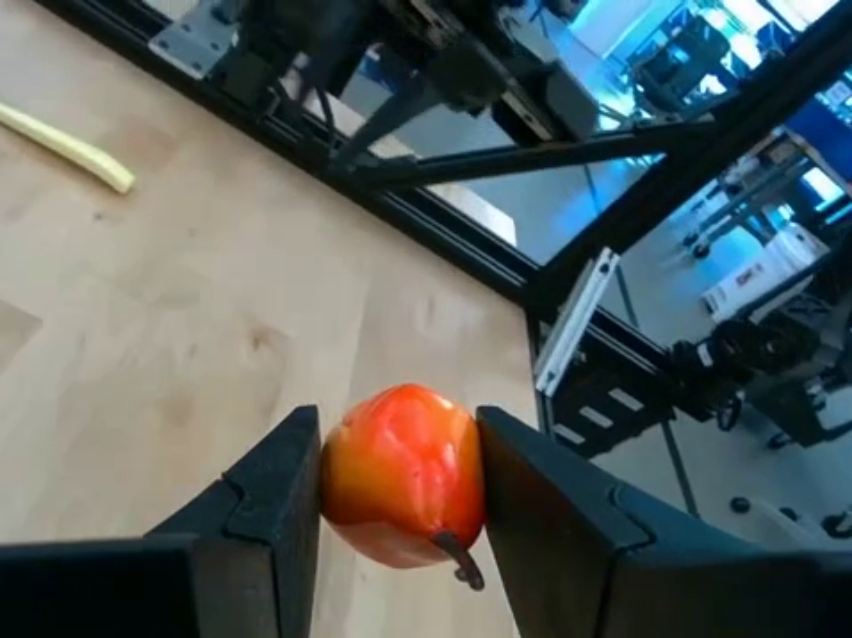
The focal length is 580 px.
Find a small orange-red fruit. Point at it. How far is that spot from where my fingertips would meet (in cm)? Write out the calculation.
Where the fingertips would meet: pixel (400, 427), depth: about 11.0 cm
Small orange-red fruit: pixel (400, 478), depth: about 8.8 cm
Ahead = object depth - fingertip depth = 8.8 - 11.0 = -2.2 cm
Right of the fingertips: about -0.2 cm
Down from the fingertips: about 0.4 cm
Distance = sqrt(ahead^2 + right^2 + down^2) = sqrt((-2.2)^2 + (-0.2)^2 + 0.4^2) = 2.2 cm
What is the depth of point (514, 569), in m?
0.088
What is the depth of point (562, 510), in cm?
7.1
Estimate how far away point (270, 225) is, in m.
0.466
